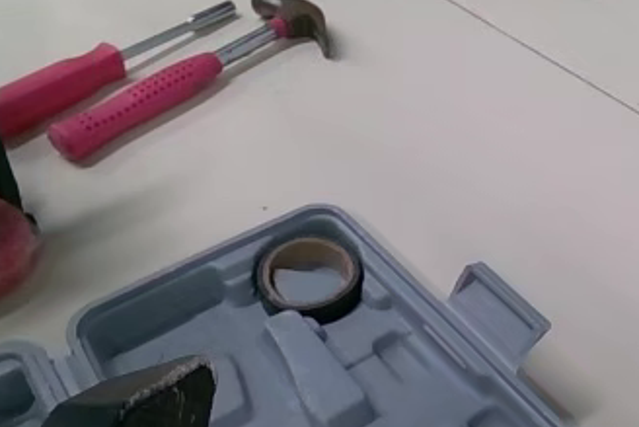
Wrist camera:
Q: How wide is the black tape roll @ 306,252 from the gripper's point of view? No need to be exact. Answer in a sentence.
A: The black tape roll @ 306,252 measures 4cm across.
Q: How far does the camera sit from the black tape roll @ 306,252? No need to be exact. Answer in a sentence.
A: The range from the camera to the black tape roll @ 306,252 is 31cm.
